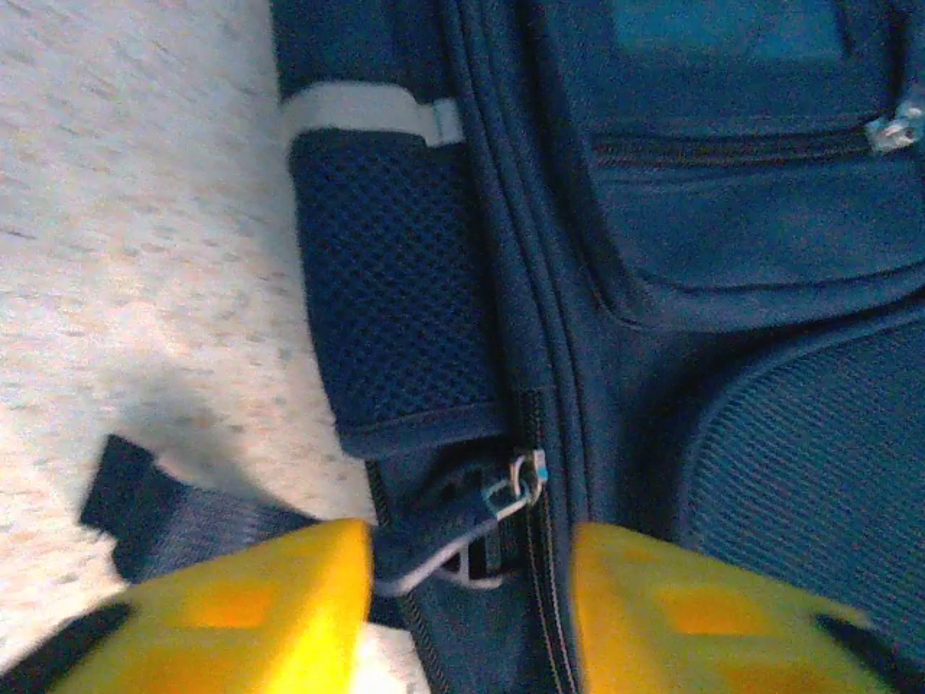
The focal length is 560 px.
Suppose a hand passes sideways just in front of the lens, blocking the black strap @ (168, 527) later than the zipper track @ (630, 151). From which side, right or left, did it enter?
right
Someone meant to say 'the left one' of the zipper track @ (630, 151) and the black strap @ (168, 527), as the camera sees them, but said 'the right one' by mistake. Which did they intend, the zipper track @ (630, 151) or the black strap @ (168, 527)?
the black strap
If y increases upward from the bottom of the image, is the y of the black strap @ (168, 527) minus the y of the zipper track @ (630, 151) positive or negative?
negative
